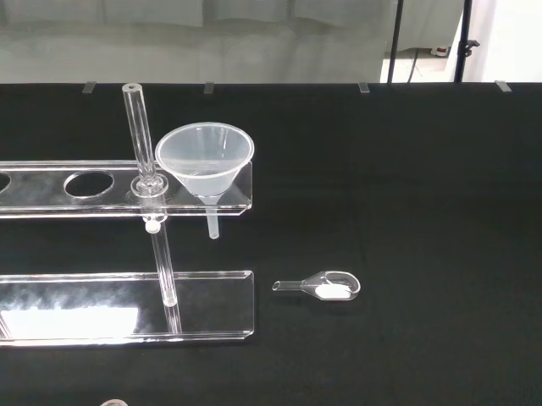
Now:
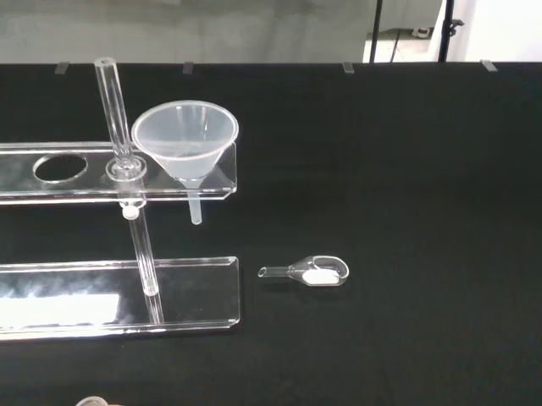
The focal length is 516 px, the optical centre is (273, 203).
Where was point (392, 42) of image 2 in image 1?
[411, 61]
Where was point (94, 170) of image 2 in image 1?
[120, 187]
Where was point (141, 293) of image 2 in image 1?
[160, 304]
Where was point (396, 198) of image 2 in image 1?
[409, 215]
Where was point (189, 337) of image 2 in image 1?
[205, 347]
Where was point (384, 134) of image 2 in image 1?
[398, 153]
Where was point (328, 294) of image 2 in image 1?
[339, 308]
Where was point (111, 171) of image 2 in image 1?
[135, 187]
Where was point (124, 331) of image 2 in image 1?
[144, 339]
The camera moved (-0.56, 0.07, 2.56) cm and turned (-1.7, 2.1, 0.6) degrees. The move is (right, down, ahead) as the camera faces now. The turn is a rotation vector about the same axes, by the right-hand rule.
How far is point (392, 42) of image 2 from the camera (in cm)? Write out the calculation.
In image 1: (411, 61)
Lens distortion: small
Corrected for the turn = (411, 61) rotated by (1.7, -2.1, -0.6) degrees = (390, 44)
Disparity in x = 390 - 392 = -2 px, too small to triangulate
Depth by eye ≈ 217.0 cm
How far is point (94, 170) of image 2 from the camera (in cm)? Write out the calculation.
In image 1: (120, 187)
Lens distortion: small
Corrected for the turn = (120, 187) rotated by (1.7, -2.1, -0.6) degrees = (99, 173)
Disparity in x = 99 - 94 = 5 px, too small to triangulate
Depth by eye ≈ 46.4 cm
